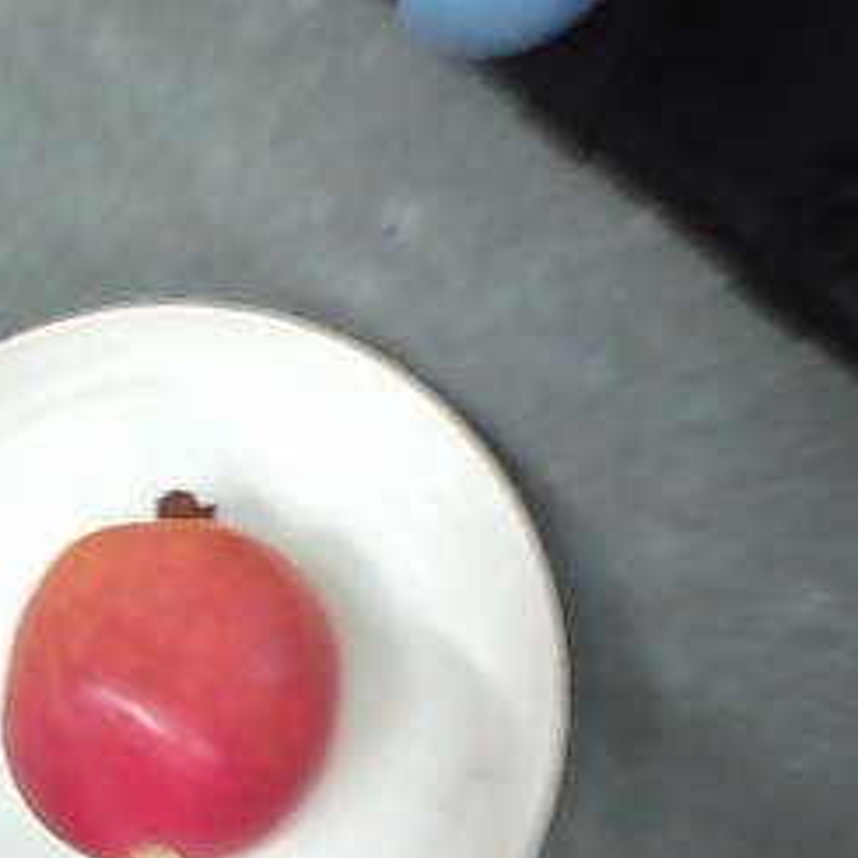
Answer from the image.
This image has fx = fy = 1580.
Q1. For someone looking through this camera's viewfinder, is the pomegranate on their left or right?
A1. left

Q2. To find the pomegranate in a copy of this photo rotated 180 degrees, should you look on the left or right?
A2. right

